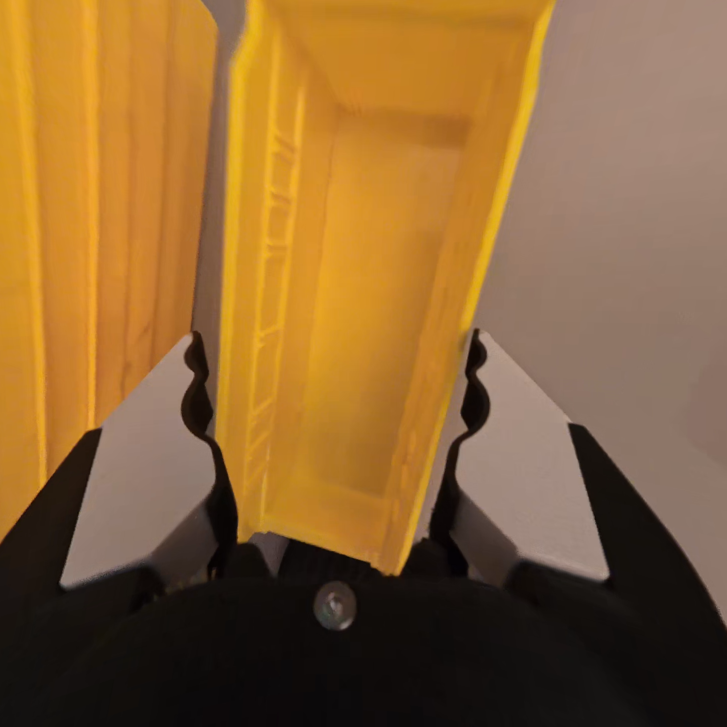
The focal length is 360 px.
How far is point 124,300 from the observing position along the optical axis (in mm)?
180

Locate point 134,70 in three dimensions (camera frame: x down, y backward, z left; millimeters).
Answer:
(-129, -149, 102)

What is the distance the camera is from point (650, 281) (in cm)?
21.8

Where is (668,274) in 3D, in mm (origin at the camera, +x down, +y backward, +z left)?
(-51, -216, -173)

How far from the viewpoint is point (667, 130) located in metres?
0.196

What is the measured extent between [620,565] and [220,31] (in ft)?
0.999

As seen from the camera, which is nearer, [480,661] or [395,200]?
[480,661]

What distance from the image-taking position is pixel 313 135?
18.1 centimetres

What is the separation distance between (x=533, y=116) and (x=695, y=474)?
0.244m

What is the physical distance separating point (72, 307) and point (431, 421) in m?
0.167

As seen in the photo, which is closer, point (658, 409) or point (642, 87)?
point (642, 87)

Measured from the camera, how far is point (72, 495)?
66 mm

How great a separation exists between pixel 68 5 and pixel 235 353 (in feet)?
0.445

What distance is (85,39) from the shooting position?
0.408 ft

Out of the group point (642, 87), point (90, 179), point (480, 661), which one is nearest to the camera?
point (480, 661)

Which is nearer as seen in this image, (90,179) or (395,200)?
(90,179)

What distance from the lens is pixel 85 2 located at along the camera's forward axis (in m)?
0.121

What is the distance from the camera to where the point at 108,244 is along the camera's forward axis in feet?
0.524

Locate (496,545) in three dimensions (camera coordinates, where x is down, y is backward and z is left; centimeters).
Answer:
(3.2, -6.6, -2.3)

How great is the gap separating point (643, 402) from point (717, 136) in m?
0.148

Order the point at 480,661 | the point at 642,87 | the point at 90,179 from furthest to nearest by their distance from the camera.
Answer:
the point at 642,87
the point at 90,179
the point at 480,661

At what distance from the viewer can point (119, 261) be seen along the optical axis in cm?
17.0

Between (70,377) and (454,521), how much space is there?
0.184m
